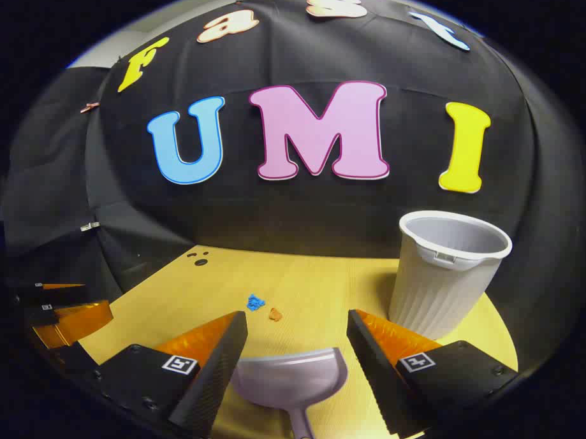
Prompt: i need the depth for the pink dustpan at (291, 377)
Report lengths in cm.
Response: 25.0 cm

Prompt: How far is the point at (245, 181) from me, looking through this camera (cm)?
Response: 57.8 cm

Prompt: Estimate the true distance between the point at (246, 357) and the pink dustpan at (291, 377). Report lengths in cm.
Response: 10.1 cm

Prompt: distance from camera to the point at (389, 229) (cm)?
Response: 55.5 cm

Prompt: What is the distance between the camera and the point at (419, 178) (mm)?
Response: 456 mm

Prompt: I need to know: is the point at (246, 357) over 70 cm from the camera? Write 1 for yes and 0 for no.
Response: 0

